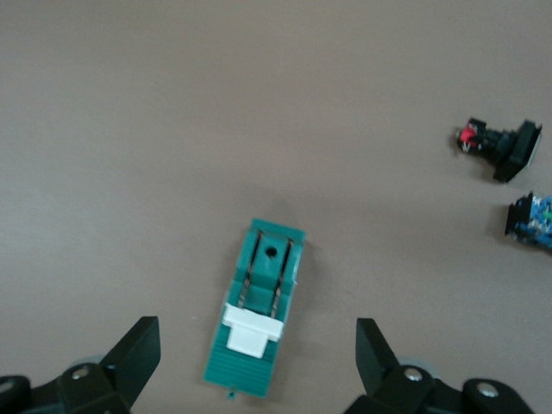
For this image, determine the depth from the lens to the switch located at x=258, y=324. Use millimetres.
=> approximately 213 millimetres
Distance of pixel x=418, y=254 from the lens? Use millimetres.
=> approximately 288 millimetres
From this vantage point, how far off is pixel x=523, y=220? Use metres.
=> approximately 0.283 metres
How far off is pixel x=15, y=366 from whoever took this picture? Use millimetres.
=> approximately 237 millimetres
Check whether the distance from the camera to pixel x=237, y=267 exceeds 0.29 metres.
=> no
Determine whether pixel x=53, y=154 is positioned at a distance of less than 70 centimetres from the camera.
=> yes
